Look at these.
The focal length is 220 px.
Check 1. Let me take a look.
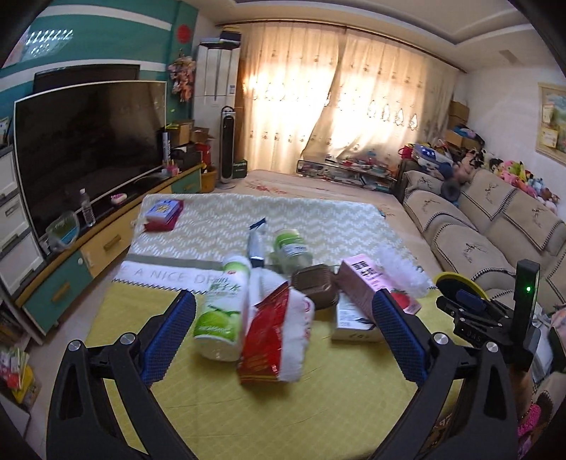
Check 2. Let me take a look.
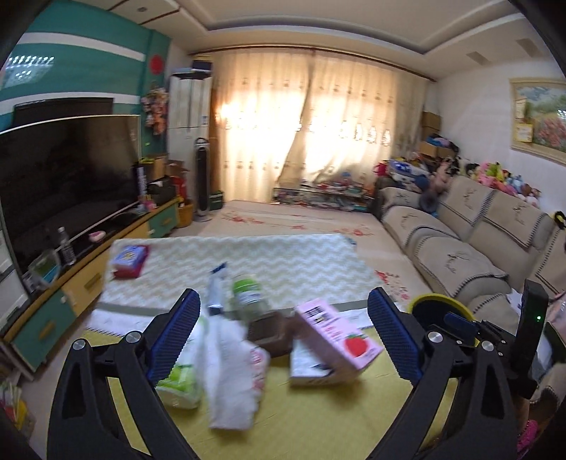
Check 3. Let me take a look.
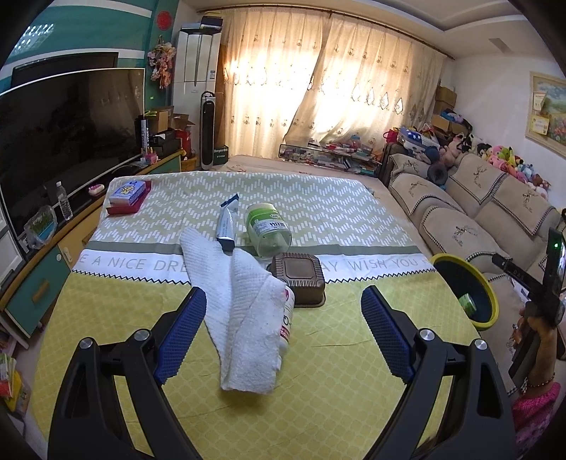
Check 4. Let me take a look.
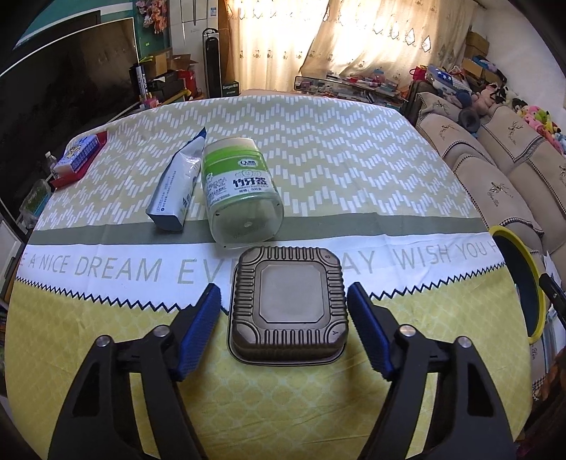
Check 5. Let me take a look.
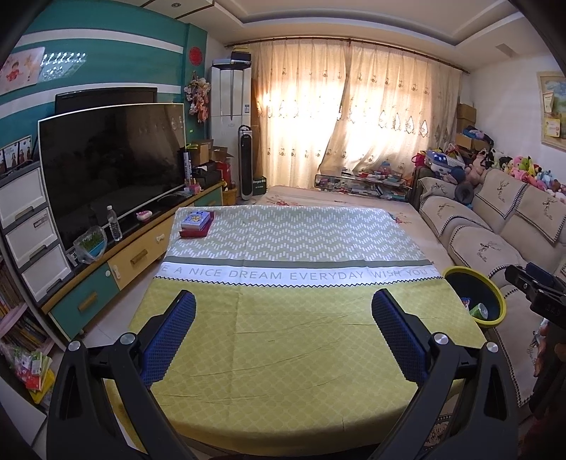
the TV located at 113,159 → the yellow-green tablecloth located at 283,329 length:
1602 mm
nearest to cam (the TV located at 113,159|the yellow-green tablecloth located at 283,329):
the yellow-green tablecloth
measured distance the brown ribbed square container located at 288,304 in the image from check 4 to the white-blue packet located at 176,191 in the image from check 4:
121 mm
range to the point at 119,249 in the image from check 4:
141 mm
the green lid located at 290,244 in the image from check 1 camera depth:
341 mm
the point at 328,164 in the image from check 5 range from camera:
2818 mm
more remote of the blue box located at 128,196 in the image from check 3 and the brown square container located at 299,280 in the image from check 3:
the blue box
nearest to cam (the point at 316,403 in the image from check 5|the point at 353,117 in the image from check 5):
the point at 316,403 in the image from check 5
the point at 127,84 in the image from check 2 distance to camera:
1347 mm
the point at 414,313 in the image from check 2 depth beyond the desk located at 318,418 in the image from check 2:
264 mm
